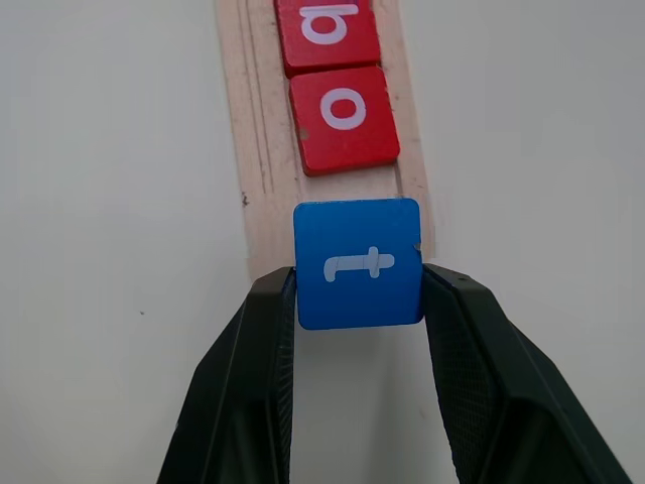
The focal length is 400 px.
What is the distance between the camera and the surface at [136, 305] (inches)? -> 5.6 in.
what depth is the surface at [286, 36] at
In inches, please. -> I'd estimate 4.9 in.
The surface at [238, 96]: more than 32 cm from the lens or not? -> No
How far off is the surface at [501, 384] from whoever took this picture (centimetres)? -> It's about 6.1 cm away.
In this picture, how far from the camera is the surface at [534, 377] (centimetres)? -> The camera is 6.2 cm from the surface at [534, 377].
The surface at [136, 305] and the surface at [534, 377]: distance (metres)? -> It comes to 0.128 m.
